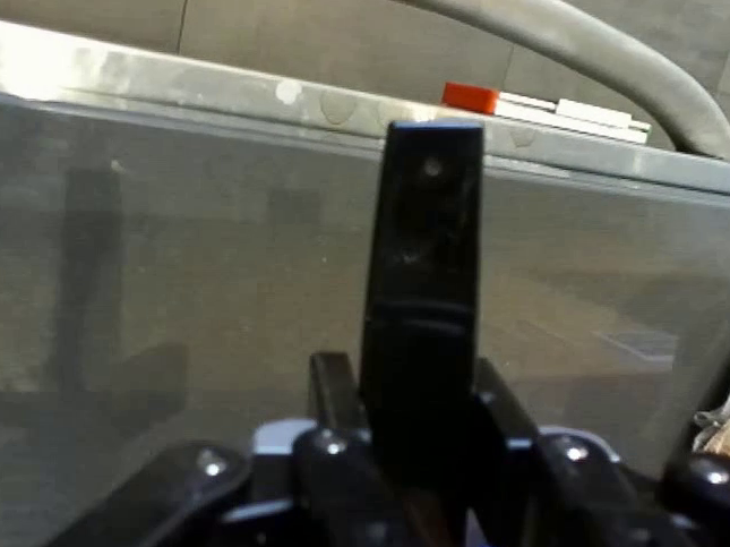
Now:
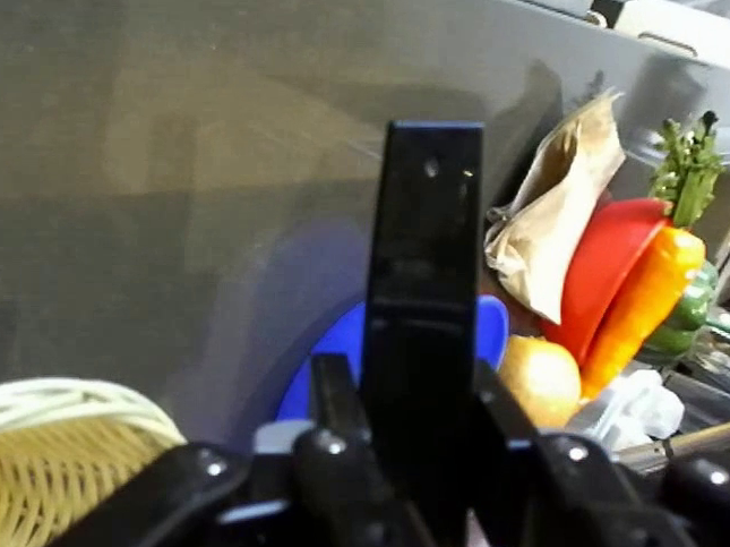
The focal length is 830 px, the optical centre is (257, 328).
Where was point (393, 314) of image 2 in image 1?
moved
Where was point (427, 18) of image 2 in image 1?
[583, 219]
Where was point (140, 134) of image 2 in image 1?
[263, 334]
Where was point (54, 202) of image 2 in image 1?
[178, 395]
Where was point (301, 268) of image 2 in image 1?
hidden
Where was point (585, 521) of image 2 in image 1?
on the gripper
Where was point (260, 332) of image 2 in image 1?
hidden
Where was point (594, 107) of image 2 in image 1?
out of view
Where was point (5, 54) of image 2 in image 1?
[128, 270]
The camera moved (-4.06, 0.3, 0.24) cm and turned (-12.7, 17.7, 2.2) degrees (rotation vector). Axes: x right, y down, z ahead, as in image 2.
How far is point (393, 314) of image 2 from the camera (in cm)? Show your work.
Same point in image 1: it moved, so can't triangulate
Depth ≈ 15.8 cm
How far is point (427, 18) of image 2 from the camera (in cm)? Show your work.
Same point in image 1: (583, 219)
Lens distortion: small
Without the rotation = (583, 219) rotated by (12.7, -17.7, -2.2) degrees = (312, 29)
Disparity in x = 312 - 427 = -115 px
Pixels from centre = 312 - 257 = 55 px
Depth = (focal length * move right - pixels from centre * move ahead) / disparity = (830 * (-4.06) - 55 * 0.24) / (-115) = (-3369.8 - 13.2) / (-115) = -3383 / (-115) = 29.4 cm
